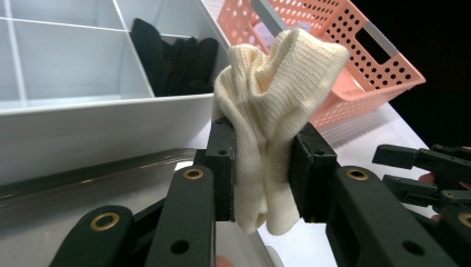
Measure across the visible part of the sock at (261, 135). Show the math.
Real size ≈ 8.0 cm
Edges: (235, 221), (294, 29)
Size in the image = √((294 − 235)² + (221 − 29)²) = 201 px
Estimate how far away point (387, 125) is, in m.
0.42
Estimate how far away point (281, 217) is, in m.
0.10
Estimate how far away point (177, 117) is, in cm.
15.0
